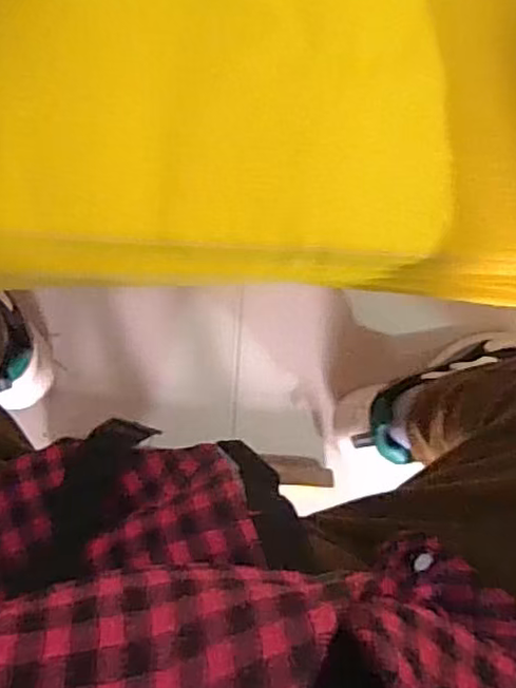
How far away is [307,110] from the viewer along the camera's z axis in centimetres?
30.7

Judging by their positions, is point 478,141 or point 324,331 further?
point 324,331

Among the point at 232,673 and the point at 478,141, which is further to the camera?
the point at 478,141

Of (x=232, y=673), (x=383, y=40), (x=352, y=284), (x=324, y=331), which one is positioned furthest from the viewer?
(x=324, y=331)

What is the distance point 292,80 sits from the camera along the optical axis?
0.305 metres

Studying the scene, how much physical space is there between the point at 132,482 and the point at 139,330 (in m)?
0.417

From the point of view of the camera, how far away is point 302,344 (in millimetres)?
786

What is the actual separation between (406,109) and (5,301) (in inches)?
19.09

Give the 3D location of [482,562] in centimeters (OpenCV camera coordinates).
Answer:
(14.7, 13.8, 44.2)

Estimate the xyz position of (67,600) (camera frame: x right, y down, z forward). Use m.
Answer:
(-0.063, 0.082, 0.224)

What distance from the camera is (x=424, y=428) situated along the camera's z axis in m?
0.629

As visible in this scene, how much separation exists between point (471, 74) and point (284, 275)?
0.461 feet

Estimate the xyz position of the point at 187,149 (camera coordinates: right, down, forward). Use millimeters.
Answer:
(-35, -99, 309)

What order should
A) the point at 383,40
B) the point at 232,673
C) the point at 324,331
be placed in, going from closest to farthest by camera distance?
the point at 232,673 → the point at 383,40 → the point at 324,331

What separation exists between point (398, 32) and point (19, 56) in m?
0.187

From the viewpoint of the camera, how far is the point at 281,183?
311 mm

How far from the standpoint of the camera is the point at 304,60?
0.303 metres

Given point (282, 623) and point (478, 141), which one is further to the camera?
point (478, 141)

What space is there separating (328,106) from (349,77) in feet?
0.059

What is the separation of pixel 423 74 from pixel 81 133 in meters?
0.174

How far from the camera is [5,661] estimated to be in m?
0.199

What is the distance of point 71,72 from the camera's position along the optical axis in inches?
11.72

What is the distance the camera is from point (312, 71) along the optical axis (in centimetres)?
30.4
